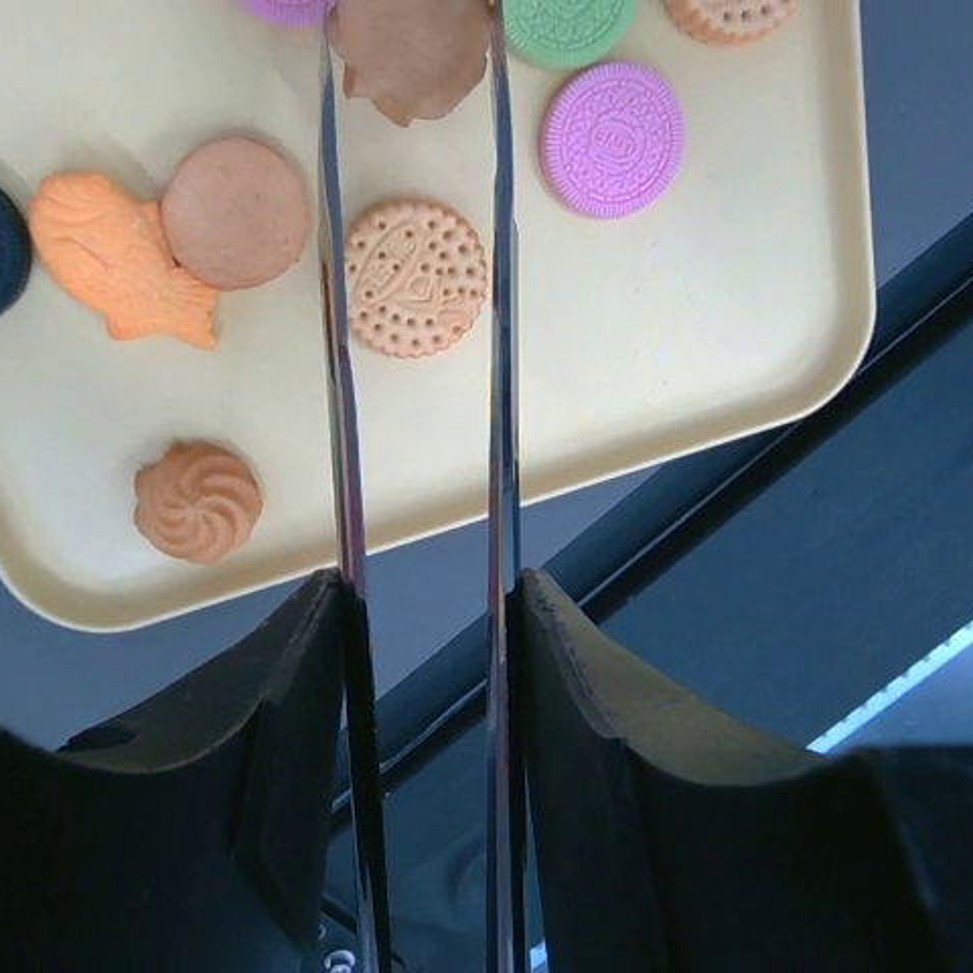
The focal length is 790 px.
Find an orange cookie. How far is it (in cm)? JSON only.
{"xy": [418, 262], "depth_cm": 24.3}
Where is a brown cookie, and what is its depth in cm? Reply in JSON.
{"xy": [238, 213], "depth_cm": 23.1}
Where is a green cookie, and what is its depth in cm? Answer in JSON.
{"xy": [562, 35], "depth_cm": 22.8}
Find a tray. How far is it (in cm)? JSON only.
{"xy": [696, 323], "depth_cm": 27.2}
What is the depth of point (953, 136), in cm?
26.3
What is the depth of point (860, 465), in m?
0.303
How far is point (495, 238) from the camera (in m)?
0.245
